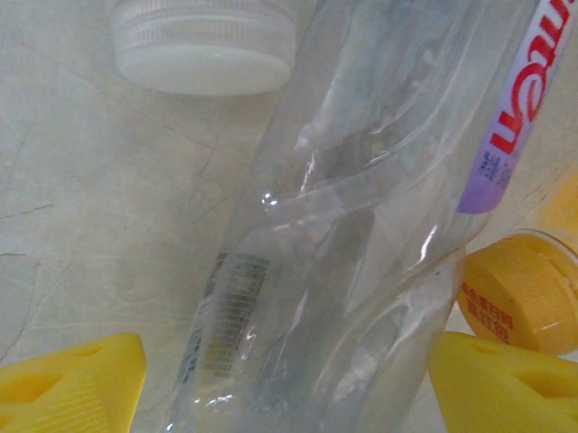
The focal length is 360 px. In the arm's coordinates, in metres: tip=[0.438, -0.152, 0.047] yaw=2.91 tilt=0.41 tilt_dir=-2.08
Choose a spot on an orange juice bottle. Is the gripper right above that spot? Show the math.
Orange juice bottle: at (518, 295)
Going straight down, the gripper lands at: (277, 319)
Error right in the picture ~ 0.054 m
Error up in the picture ~ 0.017 m
Picture right, in the arm's axes = (cos(yaw), sin(yaw)) = (cos(2.91), sin(2.91)) = (-0.973, 0.230)
Picture up, in the arm's axes = (-sin(yaw), cos(yaw)) = (-0.230, -0.973)
Move = error right * picture right + error up * picture up = 0.054 * (-0.973, 0.230) + 0.017 * (-0.230, -0.973) = (-0.056, -0.004) m
New position = tip + move = (0.438, -0.152) + (-0.056, -0.004) = (0.382, -0.156) m
Length of the move = sqrt((-0.056)**2 + (-0.004)**2) = 0.056 m
Lined up (within 0.02 m)? 0.056 >= 0.02, so no
